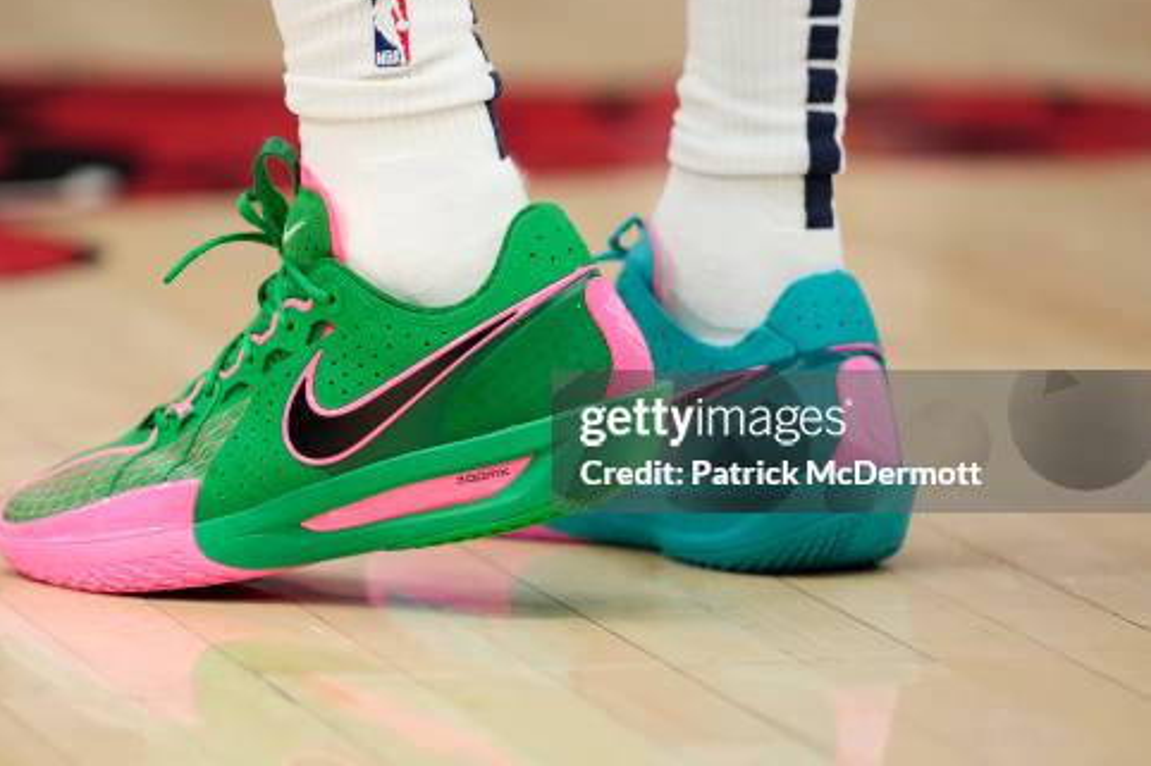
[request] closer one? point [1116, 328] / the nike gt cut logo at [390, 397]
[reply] The nike gt cut logo at [390, 397]
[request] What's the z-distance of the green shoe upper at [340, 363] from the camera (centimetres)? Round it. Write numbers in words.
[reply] One hundred seventy-seven centimetres
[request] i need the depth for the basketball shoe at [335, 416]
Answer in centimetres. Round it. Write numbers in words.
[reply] One hundred seventy-seven centimetres
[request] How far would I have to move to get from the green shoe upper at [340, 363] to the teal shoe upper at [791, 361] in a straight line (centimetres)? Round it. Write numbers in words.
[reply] Twenty-three centimetres
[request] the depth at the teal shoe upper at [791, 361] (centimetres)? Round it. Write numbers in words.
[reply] One hundred eighty-five centimetres
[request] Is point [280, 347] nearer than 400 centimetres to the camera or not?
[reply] Yes
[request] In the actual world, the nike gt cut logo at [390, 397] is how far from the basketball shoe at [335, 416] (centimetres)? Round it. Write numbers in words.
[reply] Three centimetres
